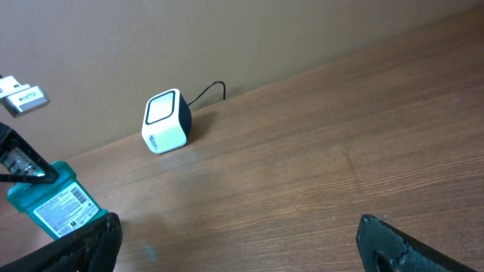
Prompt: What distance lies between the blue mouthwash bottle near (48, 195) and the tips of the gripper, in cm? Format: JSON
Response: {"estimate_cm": 33.1}

